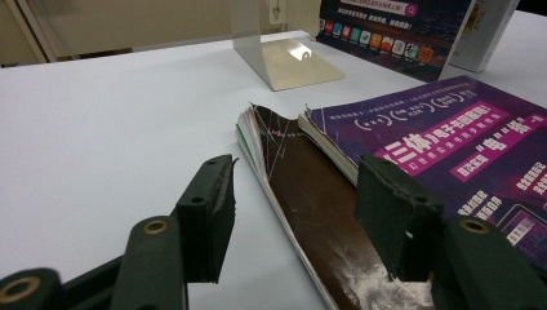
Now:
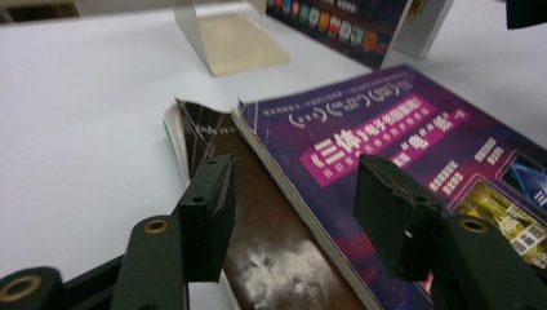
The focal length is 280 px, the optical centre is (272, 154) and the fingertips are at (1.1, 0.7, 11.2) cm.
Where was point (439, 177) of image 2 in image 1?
[526, 177]
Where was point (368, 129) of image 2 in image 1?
[437, 133]
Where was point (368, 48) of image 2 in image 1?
[424, 61]
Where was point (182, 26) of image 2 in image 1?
[240, 51]
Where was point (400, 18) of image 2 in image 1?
[459, 30]
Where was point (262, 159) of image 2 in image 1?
[333, 158]
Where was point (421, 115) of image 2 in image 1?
[492, 120]
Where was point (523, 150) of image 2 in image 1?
out of view
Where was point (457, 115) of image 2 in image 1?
[533, 119]
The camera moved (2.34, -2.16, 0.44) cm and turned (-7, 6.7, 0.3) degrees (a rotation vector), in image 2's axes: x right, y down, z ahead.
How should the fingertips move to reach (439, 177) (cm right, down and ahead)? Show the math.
Match in image 1: (526, 177)
Lens distortion: small
Corrected for the turn = (526, 177) rotated by (7, -6.7, -0.3) degrees = (471, 141)
Shift in y = 141 - 177 = -36 px
Pixels from centre = 141 - 154 = -13 px
Depth = (focal length * move down - pixels from centre * move ahead) / shift = (280 * (-2.16) - (-13) * 0.44) / (-36) = (-604.8 - (-5.72)) / (-36) = -599.08 / (-36) = 16.6 cm
Right of the camera = (x - centre x) * depth / focal length = (439 - 272) * 16.6 / 280 = 9.9 cm
Down from the camera = (y - centre y) * depth / focal length = (177 - 154) * 16.6 / 280 = 1.4 cm
Offset = (right, down, depth) - fingertips = (9.9, 1.4, 16.6) - (1.1, 0.7, 11.2) = (8.8, 0.7, 5.4) cm
If I closed now, would that point be between the fingertips? no
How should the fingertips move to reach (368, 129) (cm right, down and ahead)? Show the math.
Match in image 1: (437, 133)
Lens distortion: small
Corrected for the turn = (437, 133) rotated by (7, -6.7, -0.3) degrees = (398, 100)
Shift in x = 398 - 368 = 30 px
Pixels from centre = 398 - 272 = 126 px
Depth = (focal length * move right - pixels from centre * move ahead) / shift = (280 * 2.34 - 126 * 0.44) / 30 = (655.2 - 55.44) / 30 = 599.76 / 30 = 20.0 cm
Right of the camera = (x - centre x) * depth / focal length = (368 - 272) * 20.0 / 280 = 6.9 cm
Down from the camera = (y - centre y) * depth / focal length = (129 - 154) * 20.0 / 280 = -1.8 cm
Offset = (right, down, depth) - fingertips = (6.9, -1.8, 20.0) - (1.1, 0.7, 11.2) = (5.8, -2.5, 8.8) cm
If I closed now, would that point be between the fingertips? no
